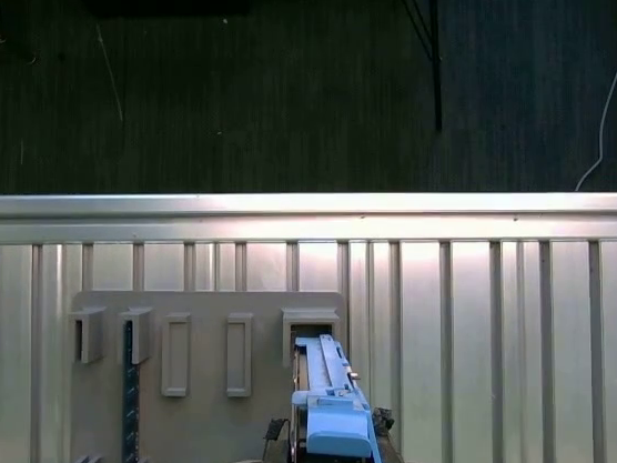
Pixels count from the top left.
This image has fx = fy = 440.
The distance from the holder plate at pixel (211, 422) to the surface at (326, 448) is 22.1cm.
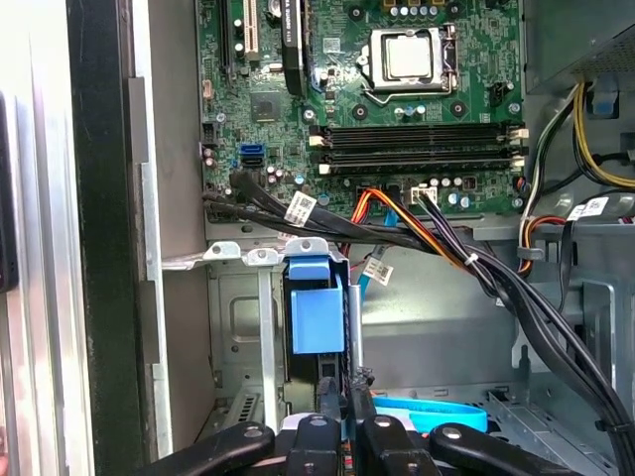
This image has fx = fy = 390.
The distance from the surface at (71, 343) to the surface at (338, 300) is 27.1cm.
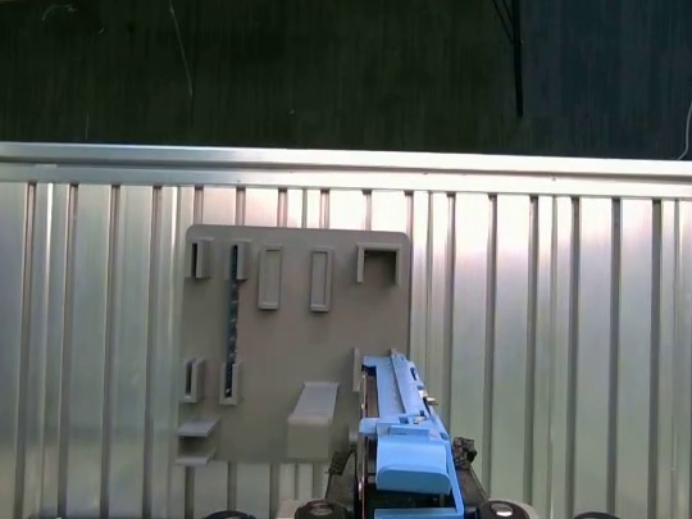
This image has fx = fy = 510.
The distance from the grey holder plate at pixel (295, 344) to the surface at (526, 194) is 25.8cm.
